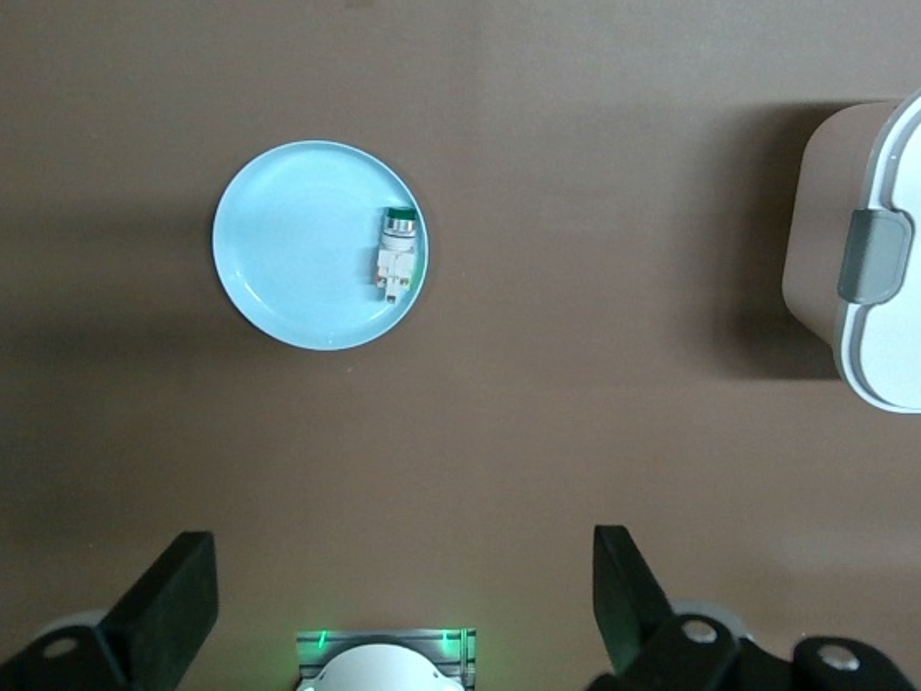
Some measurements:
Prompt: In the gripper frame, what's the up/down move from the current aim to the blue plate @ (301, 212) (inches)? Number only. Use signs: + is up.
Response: 4.1

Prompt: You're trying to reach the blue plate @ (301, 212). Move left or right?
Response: left

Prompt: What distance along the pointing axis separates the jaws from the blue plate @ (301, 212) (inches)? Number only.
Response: 15.9

